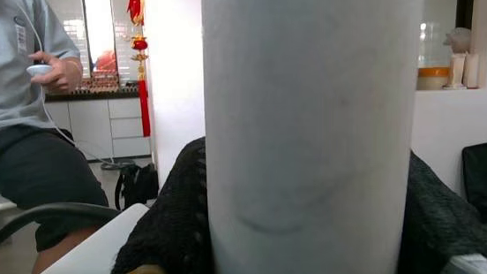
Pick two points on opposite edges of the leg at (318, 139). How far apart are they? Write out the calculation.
True size: about 3.3 cm
Edges: (207, 139), (410, 139)
Size in pixels = 410 - 207 = 203 px
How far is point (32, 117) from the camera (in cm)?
98.1
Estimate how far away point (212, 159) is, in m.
0.060
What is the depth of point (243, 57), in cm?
5.3
